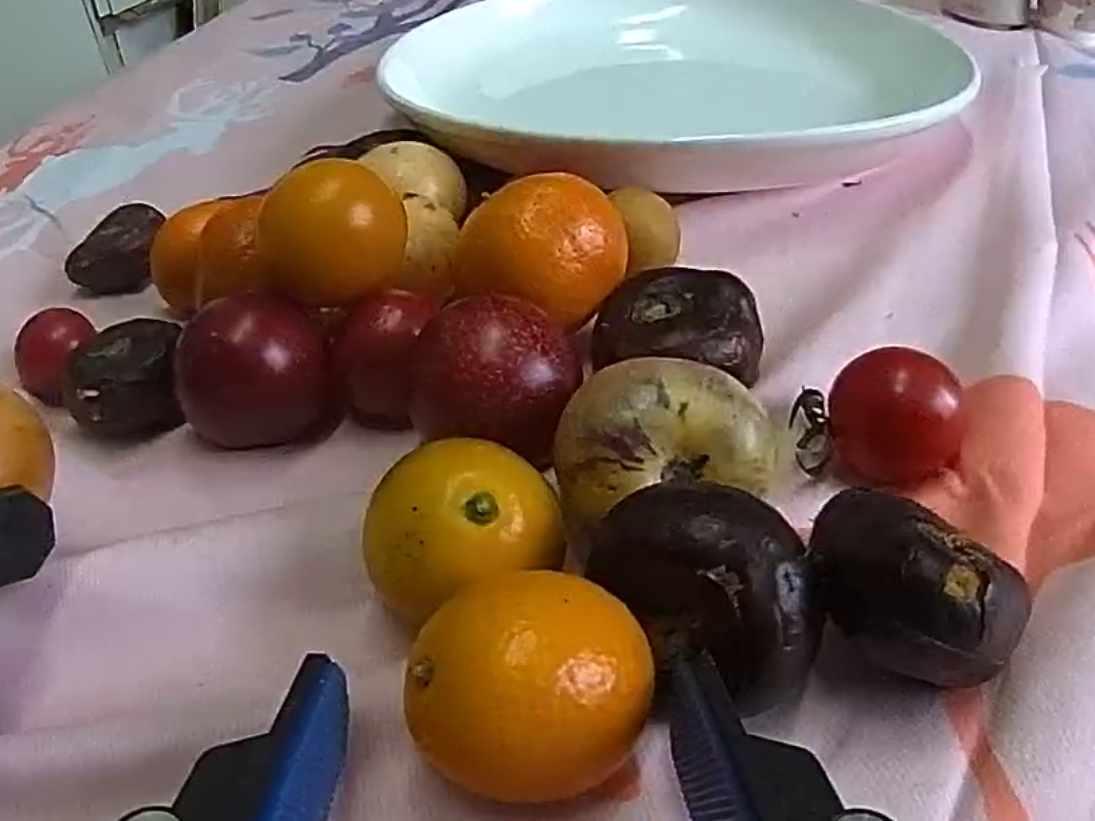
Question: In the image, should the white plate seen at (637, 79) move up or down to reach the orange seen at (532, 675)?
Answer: down

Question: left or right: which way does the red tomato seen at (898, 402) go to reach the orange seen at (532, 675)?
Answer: left

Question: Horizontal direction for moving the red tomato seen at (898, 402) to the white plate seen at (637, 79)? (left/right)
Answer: left

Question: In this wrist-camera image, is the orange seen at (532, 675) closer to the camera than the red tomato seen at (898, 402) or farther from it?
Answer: closer

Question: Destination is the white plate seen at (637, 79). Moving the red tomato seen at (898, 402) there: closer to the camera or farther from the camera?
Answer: farther

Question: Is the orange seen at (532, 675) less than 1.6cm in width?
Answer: nope

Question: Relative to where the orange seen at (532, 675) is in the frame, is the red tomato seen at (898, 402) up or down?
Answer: up

